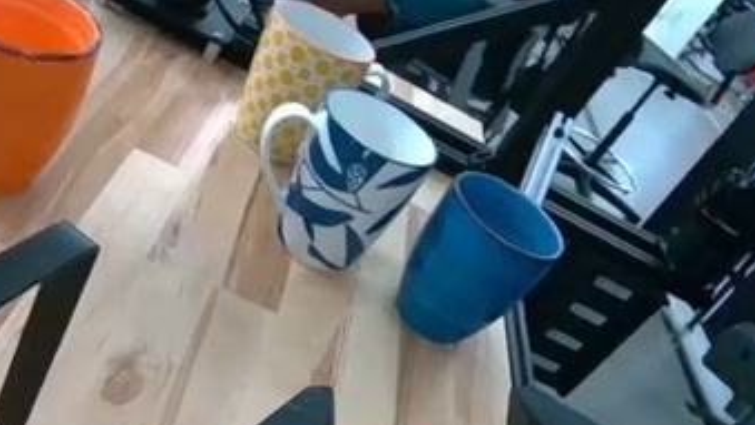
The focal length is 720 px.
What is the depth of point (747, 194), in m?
0.724
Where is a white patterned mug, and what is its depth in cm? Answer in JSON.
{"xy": [368, 152], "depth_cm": 44.9}
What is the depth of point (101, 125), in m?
0.513
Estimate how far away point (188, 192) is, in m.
0.507
